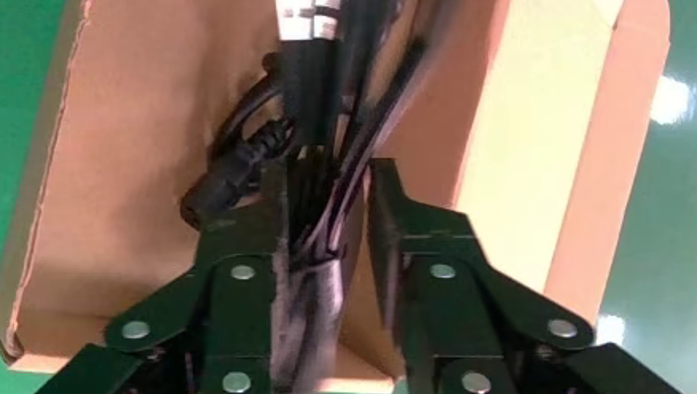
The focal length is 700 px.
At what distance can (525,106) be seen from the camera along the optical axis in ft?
1.286

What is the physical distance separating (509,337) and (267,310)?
0.035m

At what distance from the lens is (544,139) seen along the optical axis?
424 mm

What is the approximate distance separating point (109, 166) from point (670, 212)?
43.6 centimetres

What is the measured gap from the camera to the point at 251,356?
9.2 centimetres

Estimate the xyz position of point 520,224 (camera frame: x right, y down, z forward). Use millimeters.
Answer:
(102, 16, 426)

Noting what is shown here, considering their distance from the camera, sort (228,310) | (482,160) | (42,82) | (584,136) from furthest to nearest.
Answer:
1. (584,136)
2. (482,160)
3. (42,82)
4. (228,310)

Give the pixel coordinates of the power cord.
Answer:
(359, 13)

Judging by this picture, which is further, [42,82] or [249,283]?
[42,82]

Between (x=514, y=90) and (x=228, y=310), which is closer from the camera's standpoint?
(x=228, y=310)

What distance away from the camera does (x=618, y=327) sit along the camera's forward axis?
0.529m

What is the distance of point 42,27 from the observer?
0.855 feet

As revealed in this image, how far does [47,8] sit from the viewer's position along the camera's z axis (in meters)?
0.260

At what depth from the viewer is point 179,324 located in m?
0.100

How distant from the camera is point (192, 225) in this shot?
1.015ft

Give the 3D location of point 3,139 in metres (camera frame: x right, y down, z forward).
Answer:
(-0.133, -0.022, 0.258)

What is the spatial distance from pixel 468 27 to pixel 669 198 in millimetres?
289

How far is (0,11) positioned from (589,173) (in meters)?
0.369
